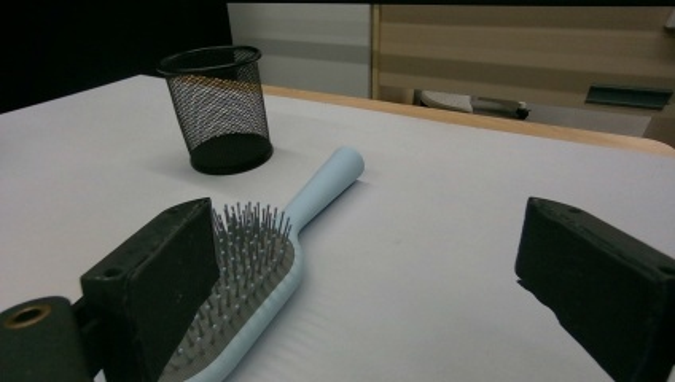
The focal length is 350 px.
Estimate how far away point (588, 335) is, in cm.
7.4
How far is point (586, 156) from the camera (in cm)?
32.7
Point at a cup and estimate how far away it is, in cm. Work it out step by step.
Pixel: (212, 75)
Opposite edges: (177, 116), (264, 104)
Apparent span = sqrt((264 - 177)^2 + (116 - 104)^2) = 88 px
Physical span ≈ 7.6 cm
Distance from the camera = focal length * physical span / apparent span = 350 * 7.6 / 88 = 30.2 cm
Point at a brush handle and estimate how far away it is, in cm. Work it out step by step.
Pixel: (341, 171)
Opposite edges: (312, 178), (334, 200)
Apparent span = sqrt((334 - 312)^2 + (200 - 178)^2) = 31 px
Physical span ≈ 2.3 cm
Distance from the camera = focal length * physical span / apparent span = 350 * 2.3 / 31 = 26.0 cm
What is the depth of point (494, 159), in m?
0.33
